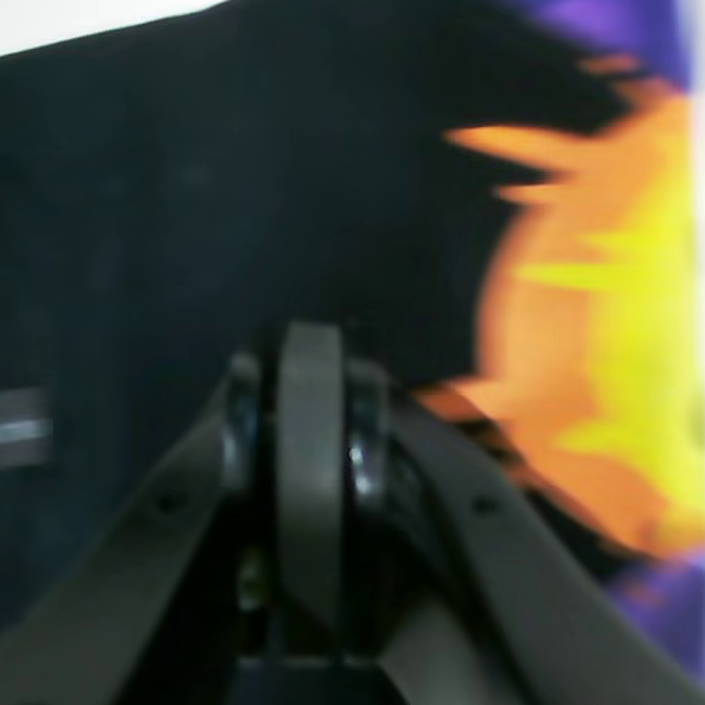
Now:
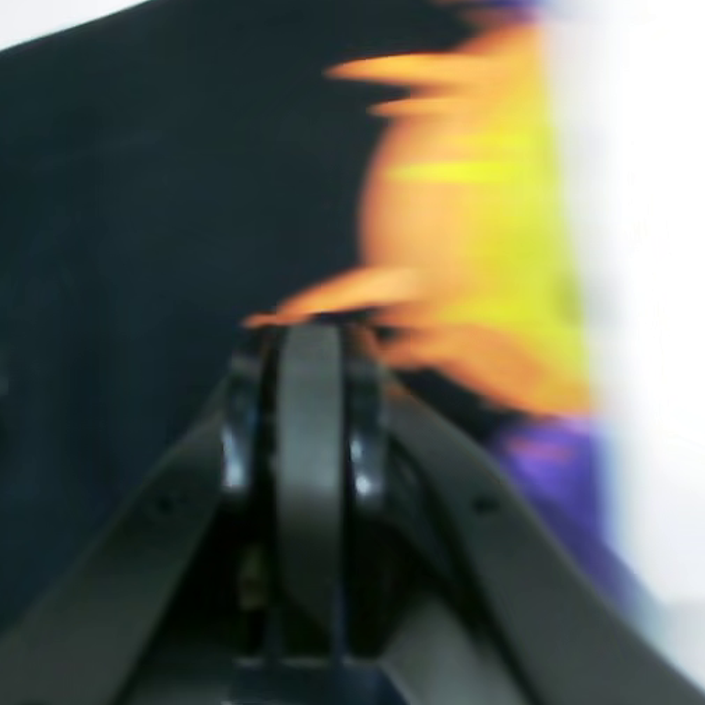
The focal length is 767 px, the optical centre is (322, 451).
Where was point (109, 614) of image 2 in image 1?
on the gripper
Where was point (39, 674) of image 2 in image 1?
on the gripper
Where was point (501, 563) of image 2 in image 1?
on the gripper
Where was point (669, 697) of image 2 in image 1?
on the gripper
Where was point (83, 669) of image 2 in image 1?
on the gripper
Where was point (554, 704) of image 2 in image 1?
on the gripper
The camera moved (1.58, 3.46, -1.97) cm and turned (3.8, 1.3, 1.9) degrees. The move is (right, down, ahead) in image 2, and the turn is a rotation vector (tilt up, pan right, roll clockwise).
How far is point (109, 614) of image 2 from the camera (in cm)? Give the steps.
Same point in image 1: it moves with the camera, so can't triangulate
Depth by eye: about 7.1 cm
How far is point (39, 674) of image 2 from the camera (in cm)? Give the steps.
Same point in image 1: it moves with the camera, so can't triangulate
Depth by eye: about 6.4 cm
